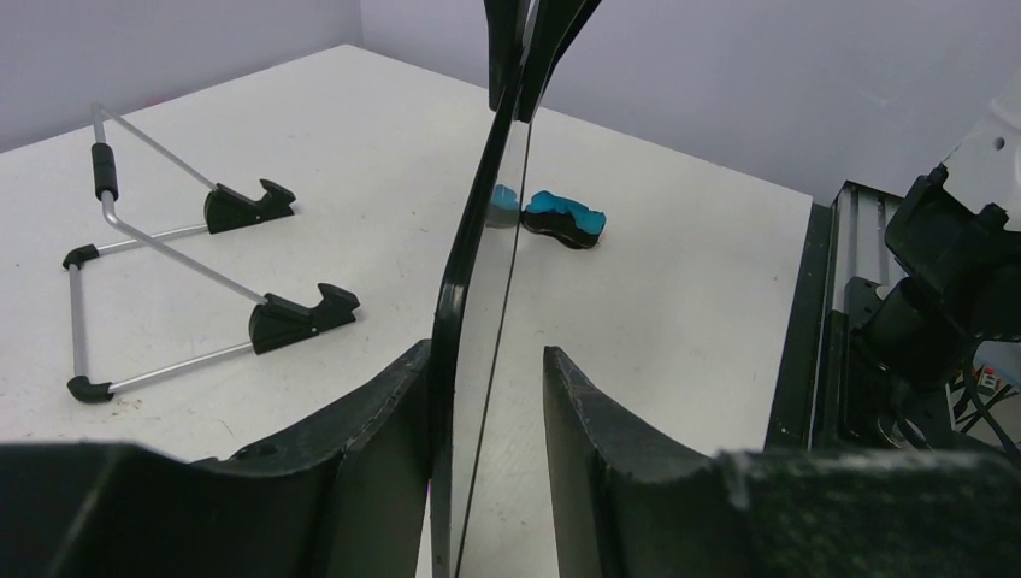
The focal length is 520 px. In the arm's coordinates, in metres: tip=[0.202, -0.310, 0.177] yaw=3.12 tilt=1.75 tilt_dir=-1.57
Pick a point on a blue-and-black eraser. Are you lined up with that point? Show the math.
Blue-and-black eraser: pixel (558, 217)
Spot straight below the gripper: below the picture
Gap right in the picture ≈ 0.063 m
Gap up in the picture ≈ 0.302 m
Picture right, in the arm's axes = (cos(yaw), sin(yaw)) = (cos(3.12), sin(3.12)) = (-1.000, 0.022)
Picture up, in the arm's axes = (-sin(yaw), cos(yaw)) = (-0.022, -1.000)
Move = gap right · picture right + gap up · picture up = 0.063 · (-1.000, 0.022) + 0.302 · (-0.022, -1.000) = (-0.070, -0.301) m
Goal = tip + move = (0.202, -0.310) + (-0.070, -0.301) = (0.132, -0.611) m
Length of the move = √((-0.070)² + (-0.301)²) = 0.309 m
Lined up (within 0.02 m)? 0.309 ≥ 0.02, so no
